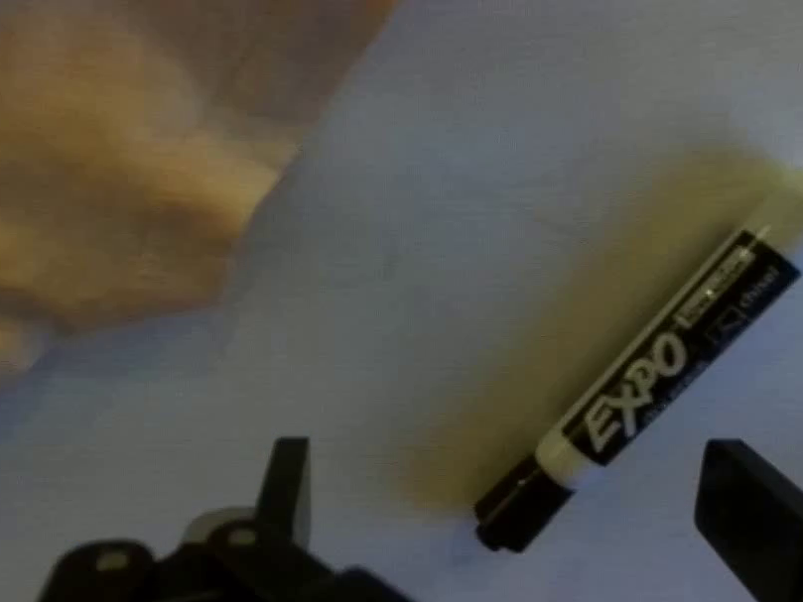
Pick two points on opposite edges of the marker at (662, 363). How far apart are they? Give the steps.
Actual size ~ 1.7 cm
Endpoints: (636, 337), (686, 387)
Size in pixels = sqrt((686 - 636)**2 + (387 - 337)**2) = 71 px
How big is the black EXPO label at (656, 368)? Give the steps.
Actual size ~ 6.4 cm
Endpoints: (579, 448), (772, 250)
Size in pixels = sqrt((772 - 579)**2 + (448 - 250)**2) = 277 px
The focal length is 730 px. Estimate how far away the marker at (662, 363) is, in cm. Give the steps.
Distance from the camera = focal length * actual size / size in pixels = 730 * 1.7 / 71 = 17.5 cm
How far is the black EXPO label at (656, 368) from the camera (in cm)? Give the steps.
Distance from the camera = focal length * actual size / size in pixels = 730 * 6.4 / 277 = 16.9 cm
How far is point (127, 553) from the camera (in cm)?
10.8
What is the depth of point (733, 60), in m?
0.162
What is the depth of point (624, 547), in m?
0.216
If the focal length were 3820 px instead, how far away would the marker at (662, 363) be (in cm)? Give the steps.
Distance from the camera = focal length * actual size / size in pixels = 3820 * 1.7 / 71 = 91.5 cm
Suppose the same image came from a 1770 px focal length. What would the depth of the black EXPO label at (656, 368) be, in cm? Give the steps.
Distance from the camera = focal length * actual size / size in pixels = 1770 * 6.4 / 277 = 40.9 cm
